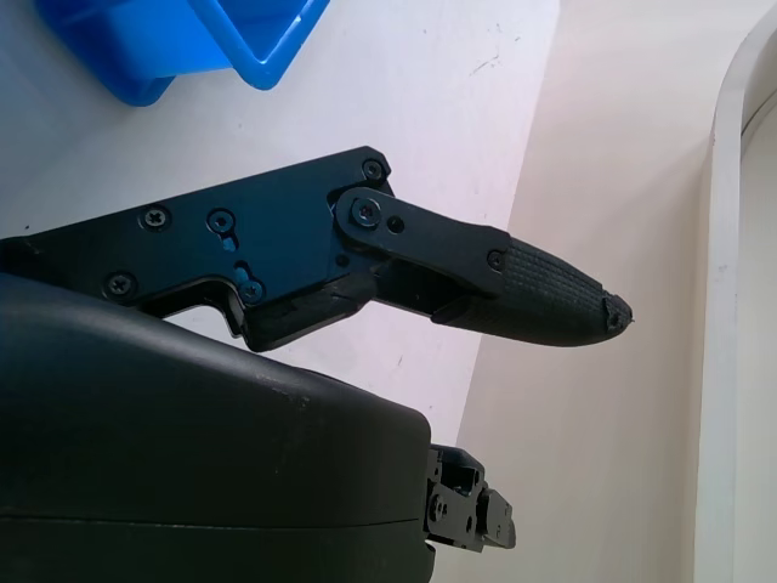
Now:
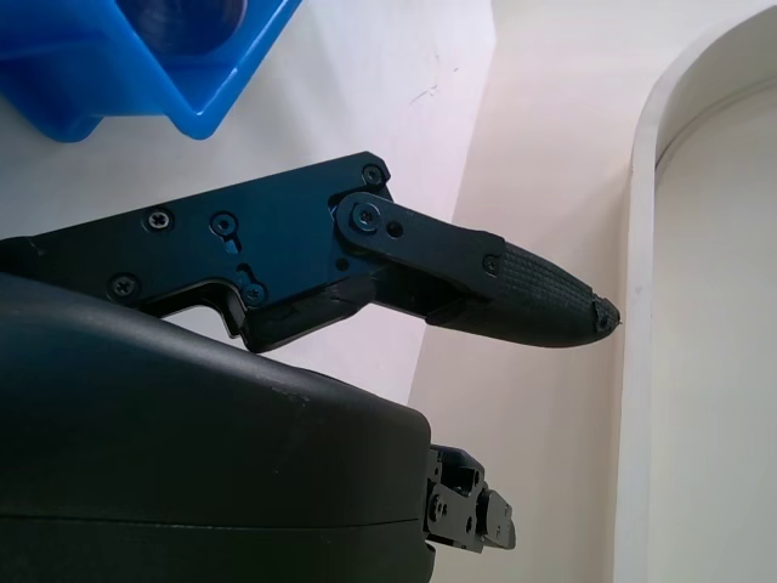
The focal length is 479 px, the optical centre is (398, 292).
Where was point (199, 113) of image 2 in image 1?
[263, 62]
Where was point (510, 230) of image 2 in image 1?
[572, 208]
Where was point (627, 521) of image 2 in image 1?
[709, 515]
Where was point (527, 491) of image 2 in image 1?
[596, 480]
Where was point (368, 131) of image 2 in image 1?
[426, 103]
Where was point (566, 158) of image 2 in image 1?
[637, 130]
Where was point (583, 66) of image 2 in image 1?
[657, 29]
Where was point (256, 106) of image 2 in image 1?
[318, 74]
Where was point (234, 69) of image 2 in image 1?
[297, 18]
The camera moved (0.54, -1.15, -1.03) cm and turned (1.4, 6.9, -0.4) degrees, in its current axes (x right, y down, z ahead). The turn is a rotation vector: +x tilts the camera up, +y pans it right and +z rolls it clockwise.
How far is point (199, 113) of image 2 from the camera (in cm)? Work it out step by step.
In image 1: (263, 62)
Lens distortion: small
Without the rotation = (263, 62) rotated by (-1.4, -6.9, 0.4) degrees = (202, 66)
Disparity in y = 66 − 113 = -47 px
Pixels from centre = 66 − 292 = -226 px
Depth = (focal length × move down − pixels from centre × move ahead) / disparity = (479 × (-1.15) − (-226) × (-1.03)) / (-47) = (-550.85 − 232.78) / (-47) = -783.63 / (-47) = 16.7 cm
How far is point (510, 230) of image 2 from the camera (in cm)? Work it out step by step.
In image 1: (572, 208)
Lens distortion: small
Without the rotation = (572, 208) rotated by (-1.4, -6.9, 0.4) degrees = (509, 224)
Disparity in y = 224 − 230 = -6 px, too small to triangulate
Estimated depth ≈ 110.8 cm
